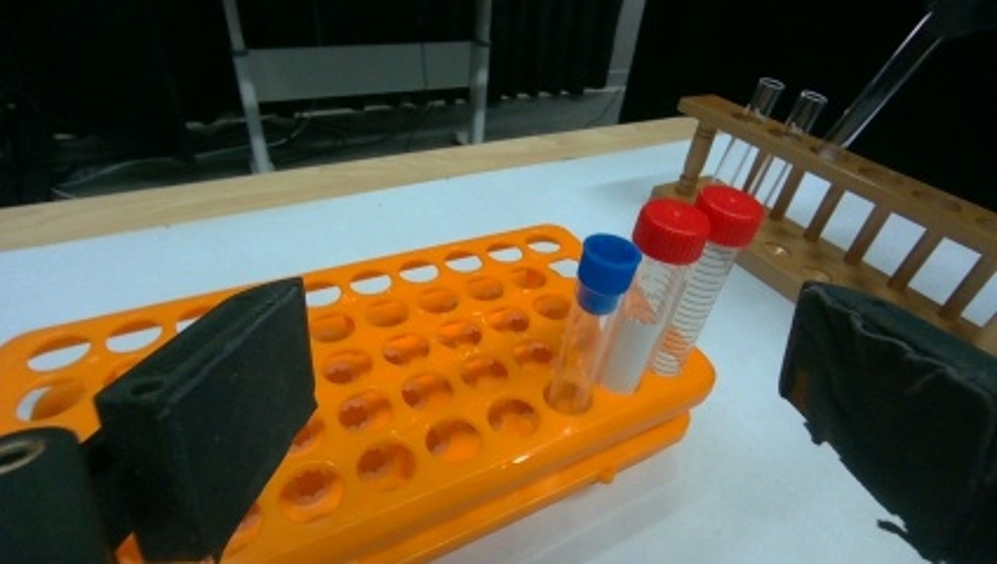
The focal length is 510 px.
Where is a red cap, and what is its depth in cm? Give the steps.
Location: (673, 224)
Opposite edges: (638, 218), (703, 244)
Size in the image = √((703 − 638)² + (244 − 218)²) = 70 px
Real size ≈ 2.0 cm
Depth = focal length × real size ÷ size in the image = 510 × 2.0 ÷ 70 = 14.6 cm
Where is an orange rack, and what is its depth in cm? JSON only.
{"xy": [433, 452], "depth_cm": 16.9}
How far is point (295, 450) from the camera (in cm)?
16.3
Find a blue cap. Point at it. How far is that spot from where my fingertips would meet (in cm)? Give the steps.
Where the fingertips would meet: at (542, 317), depth ≈ 11.4 cm
Blue cap: at (610, 254), depth ≈ 14.1 cm
Ahead = object depth − fingertip depth = 14.1 − 11.4 = 2.7 cm
Right of the fingertips ≈ 2.1 cm
Down from the fingertips ≈ -1.5 cm
Straight-line distance = √(ahead² + right² + down²) = √(2.7² + 2.1² + (-1.5)²) = 3.7 cm
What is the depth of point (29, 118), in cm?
144.5
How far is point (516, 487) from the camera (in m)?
0.173
